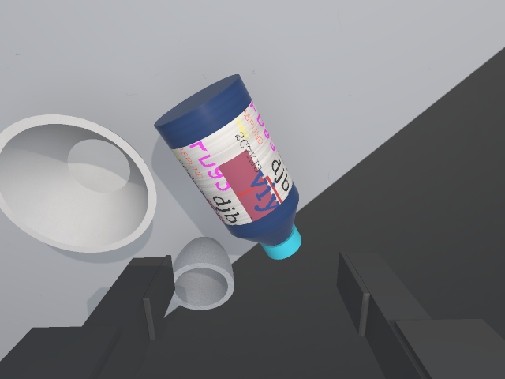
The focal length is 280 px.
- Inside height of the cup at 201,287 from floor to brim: 4 cm
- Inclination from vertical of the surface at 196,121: 88 deg
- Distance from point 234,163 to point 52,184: 13 cm
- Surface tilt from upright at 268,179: 55 deg
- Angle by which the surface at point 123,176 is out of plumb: 90 deg
